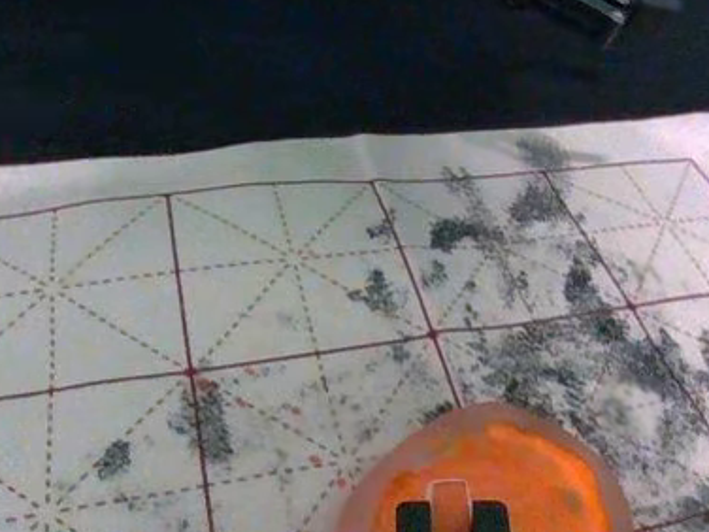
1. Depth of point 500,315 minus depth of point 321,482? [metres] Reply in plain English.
Relative to the camera, point 500,315 is deeper than point 321,482 by 0.063 m.
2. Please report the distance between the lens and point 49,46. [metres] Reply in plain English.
The depth of point 49,46 is 0.436 m.
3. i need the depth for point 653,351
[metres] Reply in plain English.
The distance between the lens and point 653,351 is 0.317 m.
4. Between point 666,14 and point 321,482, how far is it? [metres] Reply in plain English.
A straight line from point 321,482 to point 666,14 would be 0.239 m long.
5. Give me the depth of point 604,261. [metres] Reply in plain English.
Looking through the camera, point 604,261 is about 0.355 m away.
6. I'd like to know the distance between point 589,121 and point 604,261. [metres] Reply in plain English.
Point 589,121 and point 604,261 sit about 0.121 m from each other.
